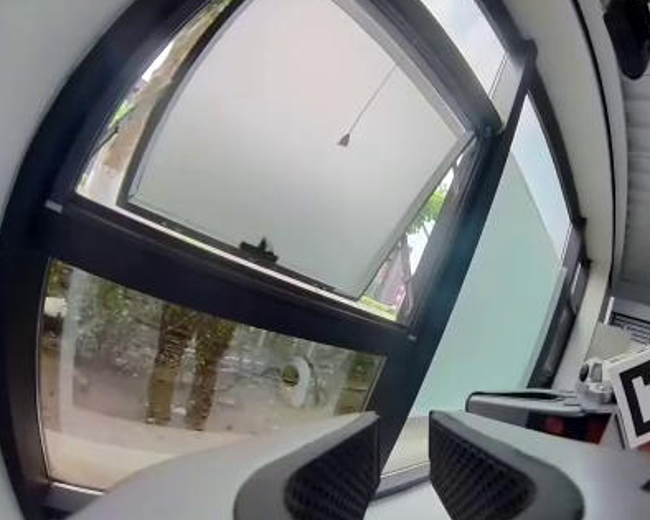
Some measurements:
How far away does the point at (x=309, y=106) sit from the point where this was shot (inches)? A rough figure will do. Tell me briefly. The point at (x=309, y=106) sits 27 in from the camera.
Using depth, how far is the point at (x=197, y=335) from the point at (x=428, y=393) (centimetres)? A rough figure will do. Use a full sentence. The direct distance between the point at (x=197, y=335) and the point at (x=428, y=393) works out to 86 cm.
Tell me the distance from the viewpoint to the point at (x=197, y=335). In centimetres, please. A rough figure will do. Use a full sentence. In camera coordinates, the point at (x=197, y=335) has a depth of 66 cm.
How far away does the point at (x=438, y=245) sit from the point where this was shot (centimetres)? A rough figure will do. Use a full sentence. In camera coordinates, the point at (x=438, y=245) has a depth of 71 cm.
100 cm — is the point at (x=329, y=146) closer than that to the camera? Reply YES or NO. YES.
